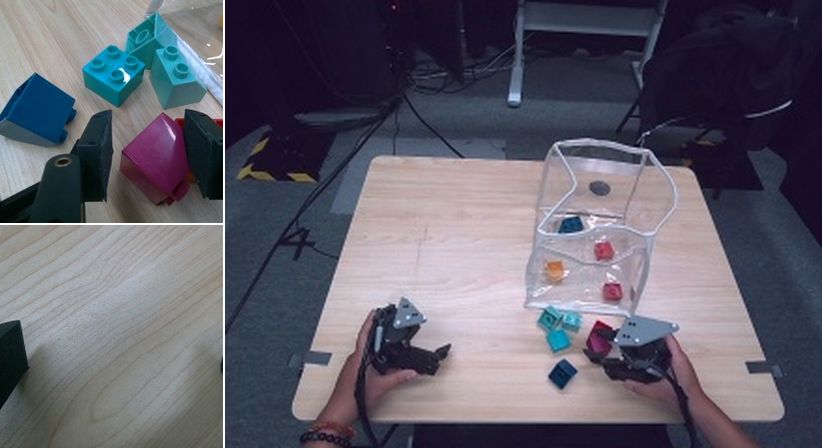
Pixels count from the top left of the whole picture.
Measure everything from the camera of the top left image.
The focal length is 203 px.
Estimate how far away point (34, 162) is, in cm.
11.9
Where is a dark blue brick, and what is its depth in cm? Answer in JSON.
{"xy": [34, 109], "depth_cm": 10.9}
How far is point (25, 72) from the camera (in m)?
0.153
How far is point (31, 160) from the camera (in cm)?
12.0
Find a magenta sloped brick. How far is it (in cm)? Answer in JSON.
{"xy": [153, 155], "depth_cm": 8.7}
